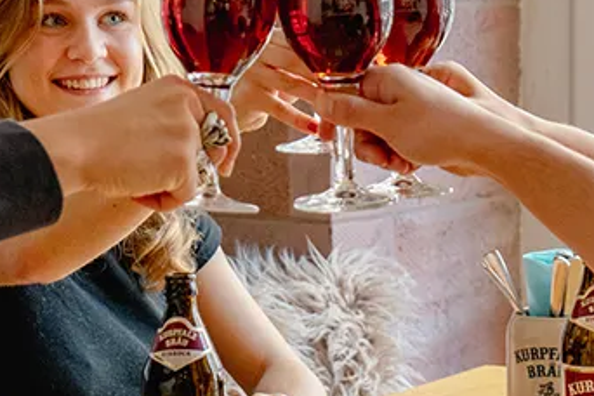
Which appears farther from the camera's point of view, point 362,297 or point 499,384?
point 362,297

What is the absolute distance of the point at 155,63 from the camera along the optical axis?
2.47m

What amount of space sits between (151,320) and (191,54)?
100 cm

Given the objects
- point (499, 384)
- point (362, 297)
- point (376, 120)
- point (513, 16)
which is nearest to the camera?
point (376, 120)

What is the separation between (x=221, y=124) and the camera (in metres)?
1.42

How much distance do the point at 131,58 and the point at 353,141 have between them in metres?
0.81

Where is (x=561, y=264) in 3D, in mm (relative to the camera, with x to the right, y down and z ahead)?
(308, 78, 2013)

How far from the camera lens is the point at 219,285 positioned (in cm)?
244

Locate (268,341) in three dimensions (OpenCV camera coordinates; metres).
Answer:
(-0.04, 0.20, 2.39)

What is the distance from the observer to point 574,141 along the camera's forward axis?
1971mm

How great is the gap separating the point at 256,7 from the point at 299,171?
1621mm

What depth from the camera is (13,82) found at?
2411mm

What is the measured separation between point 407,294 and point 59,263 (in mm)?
1263

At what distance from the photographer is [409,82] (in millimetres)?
1606

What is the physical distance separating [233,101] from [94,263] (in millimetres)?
638

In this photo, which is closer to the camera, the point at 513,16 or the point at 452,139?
the point at 452,139

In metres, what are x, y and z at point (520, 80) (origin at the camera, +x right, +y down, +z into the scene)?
(0.45, -0.24, 3.50)

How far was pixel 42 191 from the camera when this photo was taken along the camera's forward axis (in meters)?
1.27

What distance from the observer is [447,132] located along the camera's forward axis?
162cm

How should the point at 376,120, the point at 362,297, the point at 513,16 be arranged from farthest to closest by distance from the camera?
the point at 513,16 > the point at 362,297 > the point at 376,120

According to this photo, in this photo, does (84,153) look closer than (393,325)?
Yes

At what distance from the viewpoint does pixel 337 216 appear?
9.85 ft

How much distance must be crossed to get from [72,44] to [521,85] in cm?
136
